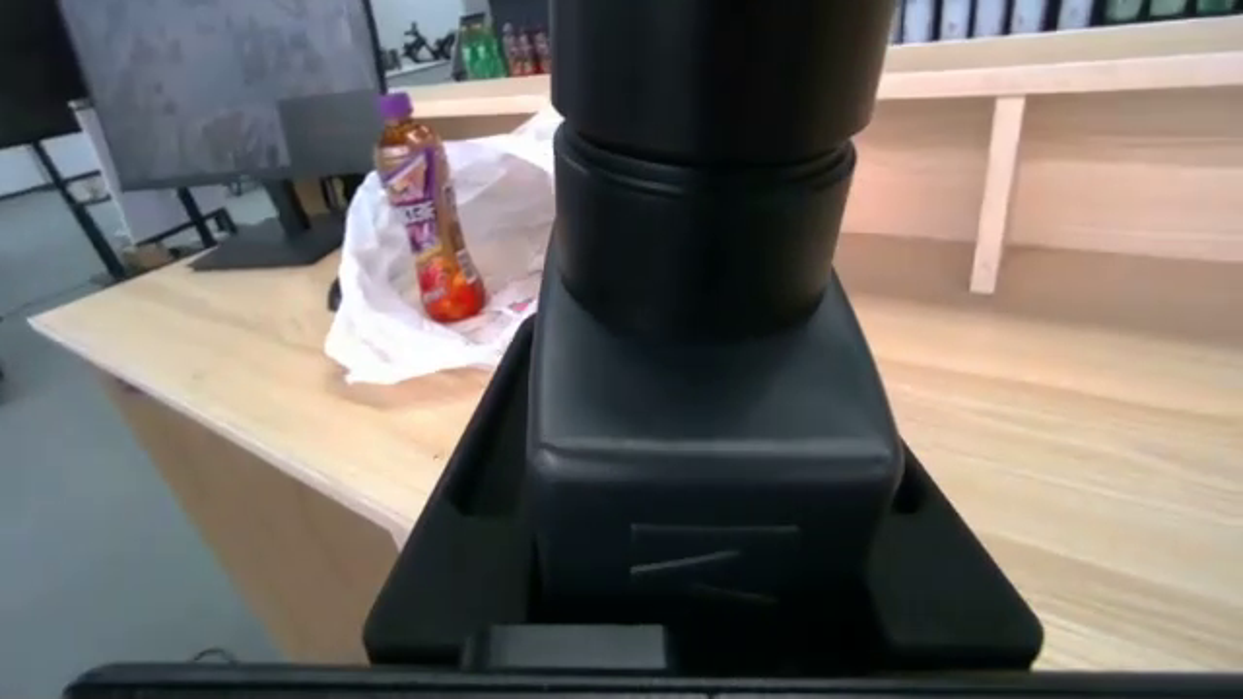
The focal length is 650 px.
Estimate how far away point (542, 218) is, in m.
0.808
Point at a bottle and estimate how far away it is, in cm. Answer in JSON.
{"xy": [412, 164], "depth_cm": 61.3}
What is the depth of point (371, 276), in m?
0.670
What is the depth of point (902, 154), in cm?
62.9
